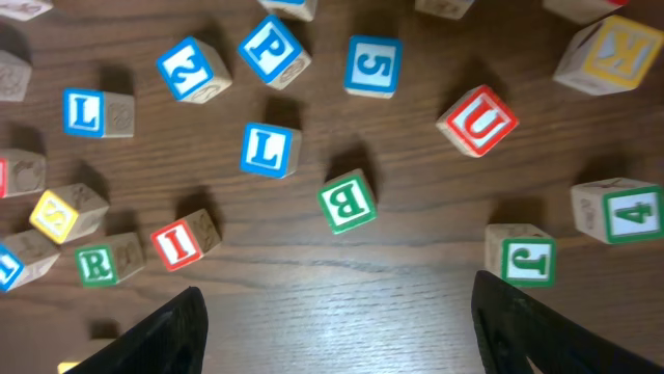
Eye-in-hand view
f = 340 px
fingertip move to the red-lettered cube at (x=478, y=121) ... 3in to the right; 1in up; 5in forward
